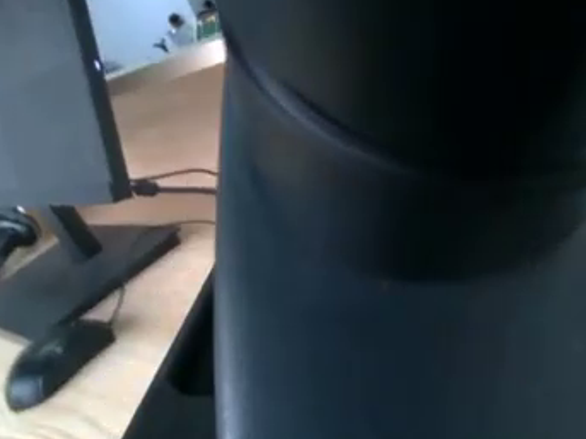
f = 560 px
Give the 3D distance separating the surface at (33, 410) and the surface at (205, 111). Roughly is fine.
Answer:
Approximately 36 cm
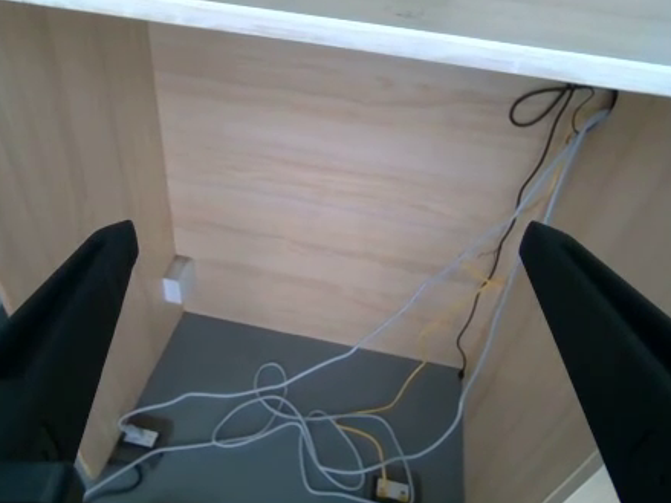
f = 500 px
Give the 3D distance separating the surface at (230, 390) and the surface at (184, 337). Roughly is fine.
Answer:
Approximately 20 cm
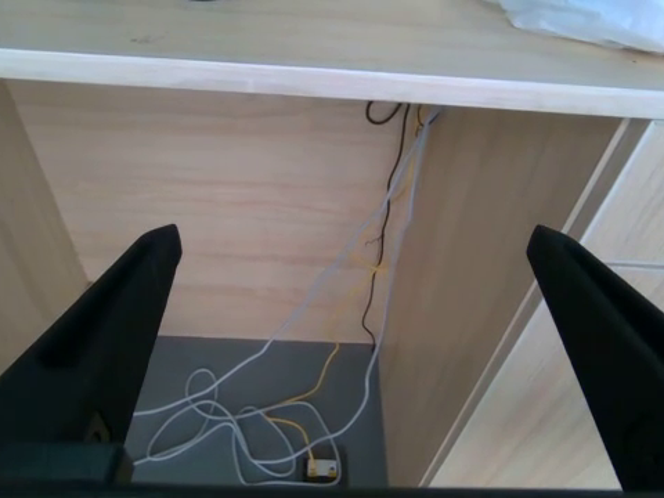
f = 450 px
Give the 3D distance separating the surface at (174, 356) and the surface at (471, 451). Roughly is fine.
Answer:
Approximately 86 cm
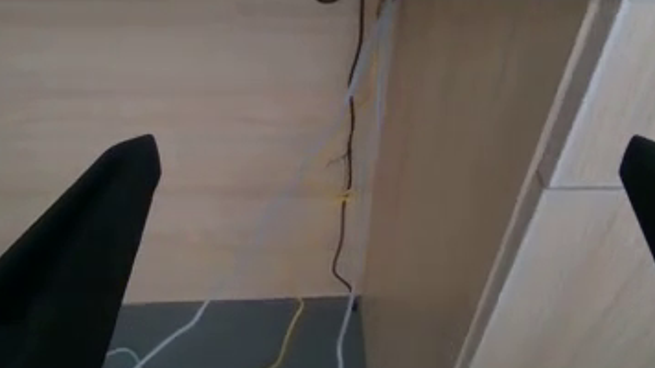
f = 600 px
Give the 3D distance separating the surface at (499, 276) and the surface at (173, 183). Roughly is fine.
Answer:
Approximately 72 cm
